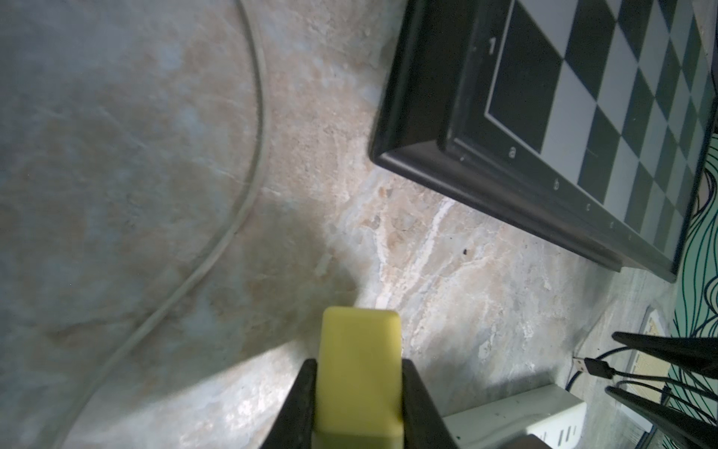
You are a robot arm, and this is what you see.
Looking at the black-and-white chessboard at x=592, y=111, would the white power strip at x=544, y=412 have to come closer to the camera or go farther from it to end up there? closer
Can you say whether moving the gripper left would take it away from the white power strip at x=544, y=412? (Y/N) Y
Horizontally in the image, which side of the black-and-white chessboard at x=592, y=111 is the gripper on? left
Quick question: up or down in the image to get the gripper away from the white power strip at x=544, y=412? up
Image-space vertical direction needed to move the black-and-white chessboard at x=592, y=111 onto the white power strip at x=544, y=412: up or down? down
